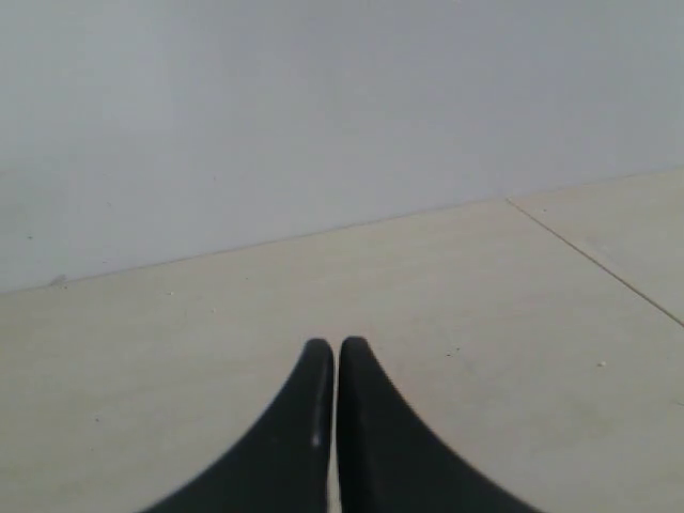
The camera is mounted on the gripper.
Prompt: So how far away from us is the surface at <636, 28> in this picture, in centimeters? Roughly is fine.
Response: About 66 cm.

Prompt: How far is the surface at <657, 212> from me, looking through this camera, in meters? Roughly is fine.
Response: About 0.63 m.

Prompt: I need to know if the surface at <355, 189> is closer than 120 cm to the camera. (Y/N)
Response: Y.

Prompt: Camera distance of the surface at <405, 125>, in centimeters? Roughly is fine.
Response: About 66 cm.

